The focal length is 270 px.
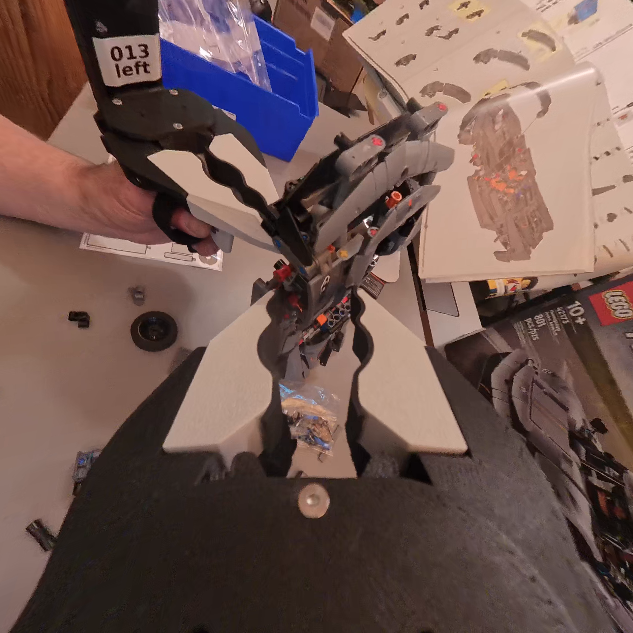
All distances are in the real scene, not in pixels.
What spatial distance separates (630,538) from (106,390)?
0.514 m

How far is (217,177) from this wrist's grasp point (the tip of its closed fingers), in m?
0.119

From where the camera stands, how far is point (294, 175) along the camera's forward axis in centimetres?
50.6

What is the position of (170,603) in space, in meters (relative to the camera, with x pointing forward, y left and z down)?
(0.038, 0.021, 0.041)

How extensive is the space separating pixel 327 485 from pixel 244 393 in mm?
34

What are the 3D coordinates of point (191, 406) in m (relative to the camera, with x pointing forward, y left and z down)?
(0.071, 0.034, 0.024)

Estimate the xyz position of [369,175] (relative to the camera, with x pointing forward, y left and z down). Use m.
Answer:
(0.112, -0.022, -0.059)

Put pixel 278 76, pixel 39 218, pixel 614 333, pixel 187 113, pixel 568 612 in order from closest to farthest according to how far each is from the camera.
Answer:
1. pixel 568 612
2. pixel 187 113
3. pixel 39 218
4. pixel 614 333
5. pixel 278 76

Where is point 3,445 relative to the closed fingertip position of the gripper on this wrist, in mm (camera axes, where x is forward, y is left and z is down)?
(61, 252, 119)

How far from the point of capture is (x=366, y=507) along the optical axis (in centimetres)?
4.8

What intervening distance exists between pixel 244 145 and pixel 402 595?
23.5cm

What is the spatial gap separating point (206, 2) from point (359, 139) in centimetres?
55.9

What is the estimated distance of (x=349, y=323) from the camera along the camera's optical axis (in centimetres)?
42.2

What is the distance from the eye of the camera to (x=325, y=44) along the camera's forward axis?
0.756 meters

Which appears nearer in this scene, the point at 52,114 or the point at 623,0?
the point at 623,0

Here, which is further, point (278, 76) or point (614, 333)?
point (278, 76)

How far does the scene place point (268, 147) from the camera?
482 millimetres

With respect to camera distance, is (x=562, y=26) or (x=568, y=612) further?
(x=562, y=26)

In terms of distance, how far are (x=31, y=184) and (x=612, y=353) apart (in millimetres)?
597

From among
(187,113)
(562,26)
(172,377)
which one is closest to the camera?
(172,377)

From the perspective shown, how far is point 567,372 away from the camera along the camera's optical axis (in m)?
0.319

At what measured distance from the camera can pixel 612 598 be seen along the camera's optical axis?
251mm

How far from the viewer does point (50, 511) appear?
8.28 inches

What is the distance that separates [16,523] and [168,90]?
345mm

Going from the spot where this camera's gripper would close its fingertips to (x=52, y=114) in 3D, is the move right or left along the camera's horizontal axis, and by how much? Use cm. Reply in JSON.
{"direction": "left", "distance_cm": 58.8}

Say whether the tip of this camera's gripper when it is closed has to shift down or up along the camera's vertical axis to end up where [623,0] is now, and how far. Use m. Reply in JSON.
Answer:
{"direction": "up", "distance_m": 0.377}

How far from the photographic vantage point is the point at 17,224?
0.924 feet
